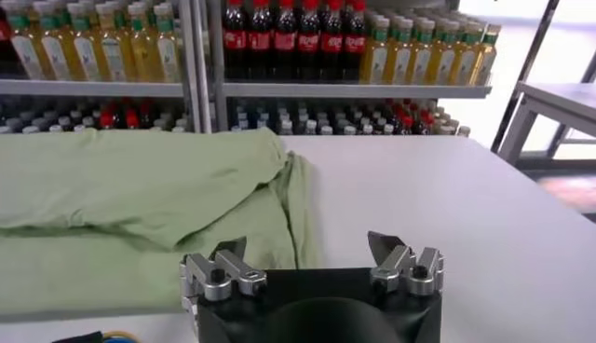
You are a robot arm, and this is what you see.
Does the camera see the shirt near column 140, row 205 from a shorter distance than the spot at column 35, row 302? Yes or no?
no
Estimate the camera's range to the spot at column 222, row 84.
approximately 89.3 cm
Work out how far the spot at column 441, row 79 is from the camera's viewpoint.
approximately 100.3 cm
